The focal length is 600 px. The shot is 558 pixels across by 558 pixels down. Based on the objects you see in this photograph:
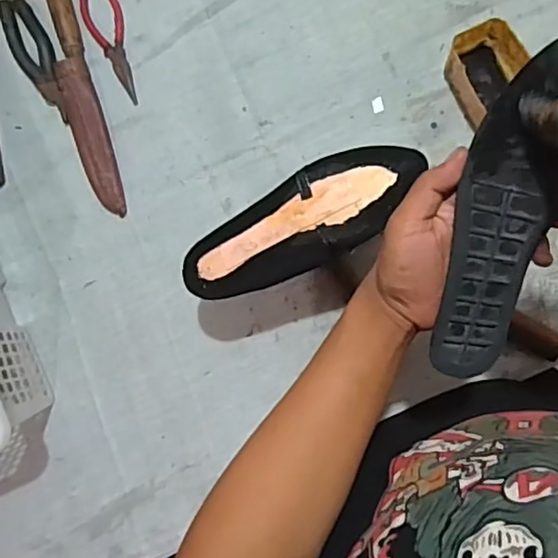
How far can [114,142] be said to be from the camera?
75.1 cm

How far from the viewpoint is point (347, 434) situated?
16.56 inches

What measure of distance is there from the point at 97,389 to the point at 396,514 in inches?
18.77

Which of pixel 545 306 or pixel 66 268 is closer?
pixel 545 306

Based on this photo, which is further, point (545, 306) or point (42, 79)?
point (42, 79)

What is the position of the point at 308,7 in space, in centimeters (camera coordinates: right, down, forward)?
(3.7, -33.6, 72.8)

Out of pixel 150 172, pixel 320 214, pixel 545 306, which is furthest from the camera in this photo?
pixel 150 172

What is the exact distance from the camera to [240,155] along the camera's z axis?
0.73 metres

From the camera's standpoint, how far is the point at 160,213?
0.74m

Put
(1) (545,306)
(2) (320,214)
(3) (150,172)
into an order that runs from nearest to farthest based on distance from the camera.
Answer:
(2) (320,214), (1) (545,306), (3) (150,172)

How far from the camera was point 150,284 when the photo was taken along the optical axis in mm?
741

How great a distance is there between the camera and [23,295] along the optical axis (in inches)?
30.12

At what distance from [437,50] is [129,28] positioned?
384mm

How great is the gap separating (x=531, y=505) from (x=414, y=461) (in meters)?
0.10

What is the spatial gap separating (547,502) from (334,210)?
29.4 centimetres

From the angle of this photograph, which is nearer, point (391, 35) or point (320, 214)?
point (320, 214)

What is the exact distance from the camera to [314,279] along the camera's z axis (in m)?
0.71

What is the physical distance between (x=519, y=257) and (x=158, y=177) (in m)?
0.47

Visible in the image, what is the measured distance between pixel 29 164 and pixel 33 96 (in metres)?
0.09

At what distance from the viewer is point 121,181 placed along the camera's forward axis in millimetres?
746

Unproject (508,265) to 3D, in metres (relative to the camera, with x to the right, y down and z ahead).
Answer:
(0.162, -0.010, 0.410)

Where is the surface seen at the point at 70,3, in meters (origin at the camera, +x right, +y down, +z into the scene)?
(-0.257, -0.344, 0.758)

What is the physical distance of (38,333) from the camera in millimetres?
766
